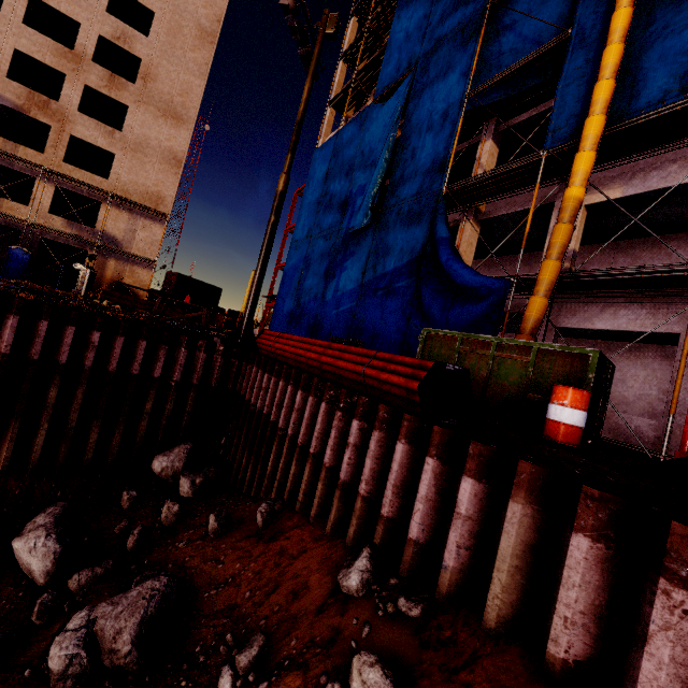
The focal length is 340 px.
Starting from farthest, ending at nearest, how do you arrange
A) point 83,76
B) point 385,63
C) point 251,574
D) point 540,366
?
point 83,76, point 385,63, point 540,366, point 251,574

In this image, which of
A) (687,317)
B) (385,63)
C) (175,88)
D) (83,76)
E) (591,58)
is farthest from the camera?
(175,88)

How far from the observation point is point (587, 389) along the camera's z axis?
5973 mm

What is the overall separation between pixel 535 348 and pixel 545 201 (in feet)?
27.3

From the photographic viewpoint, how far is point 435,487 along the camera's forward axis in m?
3.71

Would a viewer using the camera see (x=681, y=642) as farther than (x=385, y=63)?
No

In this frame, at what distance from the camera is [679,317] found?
843 centimetres

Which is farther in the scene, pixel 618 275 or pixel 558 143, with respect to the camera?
pixel 558 143

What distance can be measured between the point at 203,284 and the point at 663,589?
145 ft

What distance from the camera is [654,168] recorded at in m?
9.59

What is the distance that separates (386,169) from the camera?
17.2 meters

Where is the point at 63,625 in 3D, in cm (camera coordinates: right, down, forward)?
(-390, 392, 479)

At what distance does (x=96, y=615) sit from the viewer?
424cm

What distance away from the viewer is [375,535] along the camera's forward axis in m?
4.19

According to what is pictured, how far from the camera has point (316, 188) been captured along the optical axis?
25406 millimetres

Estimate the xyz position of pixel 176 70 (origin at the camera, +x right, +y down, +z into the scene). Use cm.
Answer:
(-1404, -2298, 2889)

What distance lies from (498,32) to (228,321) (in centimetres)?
2365

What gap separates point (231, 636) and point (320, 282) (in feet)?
60.9

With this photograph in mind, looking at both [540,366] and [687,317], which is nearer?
[540,366]

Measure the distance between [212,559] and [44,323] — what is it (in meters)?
6.51

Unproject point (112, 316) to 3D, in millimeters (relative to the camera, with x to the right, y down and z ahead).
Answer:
(-6824, -807, 10133)

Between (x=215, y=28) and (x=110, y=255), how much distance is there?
72.0 ft

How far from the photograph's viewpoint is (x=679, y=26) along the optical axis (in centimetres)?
816
